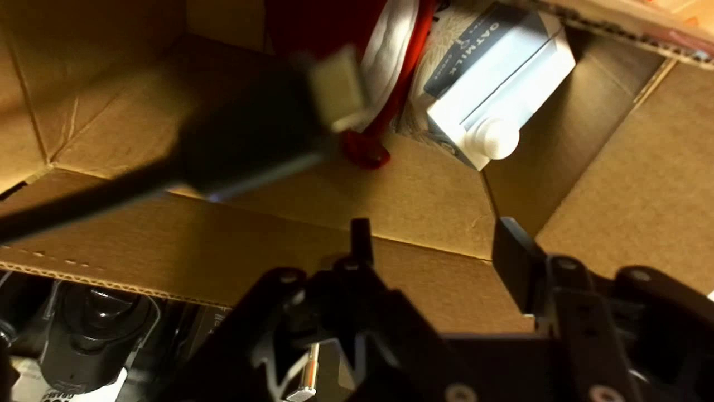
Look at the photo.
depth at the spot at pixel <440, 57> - 0.266 metres
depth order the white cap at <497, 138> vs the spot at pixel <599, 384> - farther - the white cap at <497, 138>
